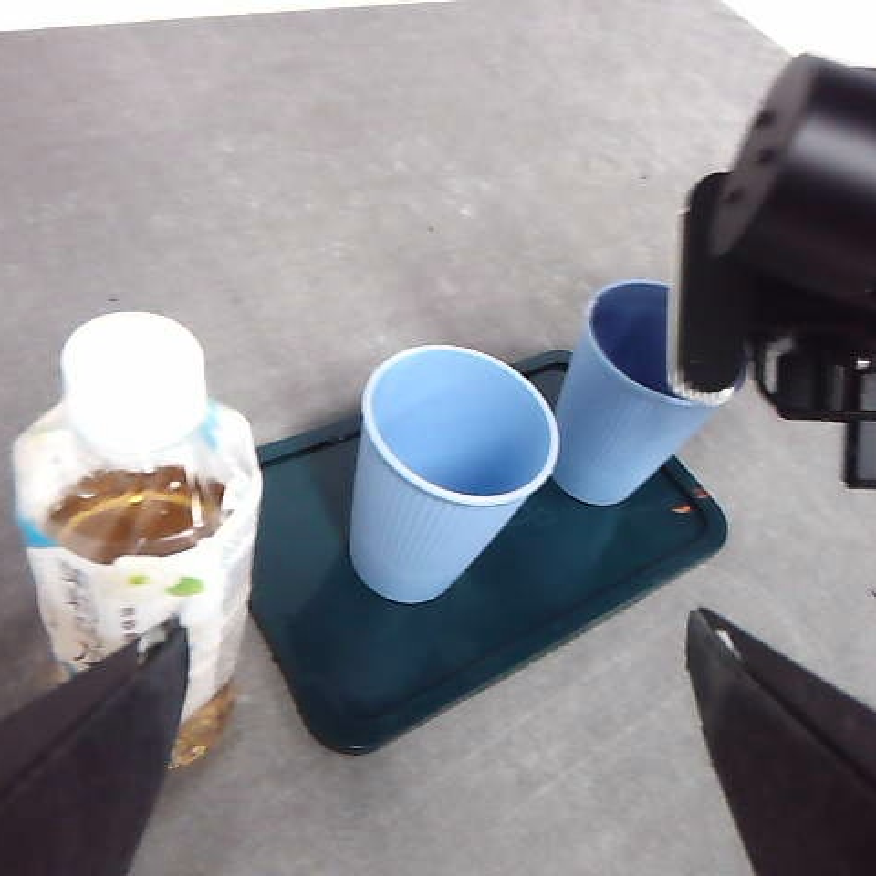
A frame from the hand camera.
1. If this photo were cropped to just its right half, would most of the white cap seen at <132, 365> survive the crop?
No.
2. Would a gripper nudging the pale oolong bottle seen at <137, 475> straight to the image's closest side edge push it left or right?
Left.
